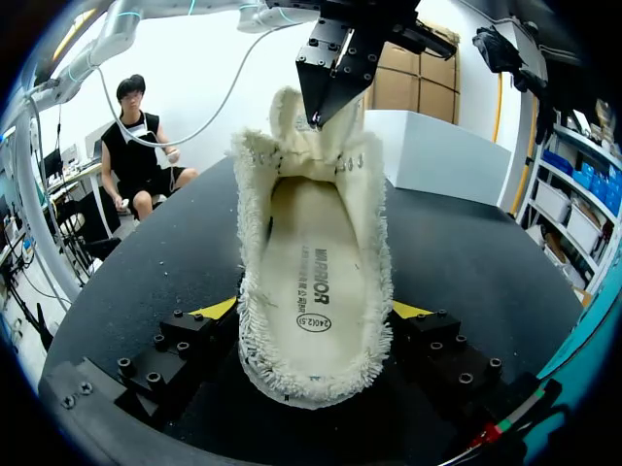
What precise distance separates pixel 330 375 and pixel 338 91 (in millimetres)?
135

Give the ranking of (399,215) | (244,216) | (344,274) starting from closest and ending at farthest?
1. (244,216)
2. (344,274)
3. (399,215)

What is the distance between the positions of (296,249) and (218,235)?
10.1 centimetres

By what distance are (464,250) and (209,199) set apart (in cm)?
33.9

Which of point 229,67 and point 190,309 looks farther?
point 229,67

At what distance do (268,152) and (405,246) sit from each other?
15.8 centimetres

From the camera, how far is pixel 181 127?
1.346 metres

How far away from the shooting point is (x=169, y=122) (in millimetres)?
1313

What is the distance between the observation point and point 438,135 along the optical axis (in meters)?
0.281

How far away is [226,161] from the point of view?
1.469 feet

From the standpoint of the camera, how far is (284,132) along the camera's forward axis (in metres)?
0.156

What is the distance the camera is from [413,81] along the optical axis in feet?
3.406

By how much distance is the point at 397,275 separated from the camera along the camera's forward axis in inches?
6.28

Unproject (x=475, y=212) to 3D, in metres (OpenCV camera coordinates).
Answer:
(0.307, -0.033, 0.291)

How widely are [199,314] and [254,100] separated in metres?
1.620

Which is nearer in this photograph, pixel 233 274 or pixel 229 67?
pixel 233 274

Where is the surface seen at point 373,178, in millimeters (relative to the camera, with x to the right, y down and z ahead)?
(33, -28, 103)

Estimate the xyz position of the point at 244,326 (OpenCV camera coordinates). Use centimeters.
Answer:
(-2.7, 4.0, 7.5)

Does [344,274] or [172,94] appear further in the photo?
[172,94]

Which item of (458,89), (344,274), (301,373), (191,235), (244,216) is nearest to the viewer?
(301,373)

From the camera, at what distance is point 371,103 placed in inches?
45.70

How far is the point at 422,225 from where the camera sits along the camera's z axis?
23.4cm

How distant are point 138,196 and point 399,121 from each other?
126.5 cm
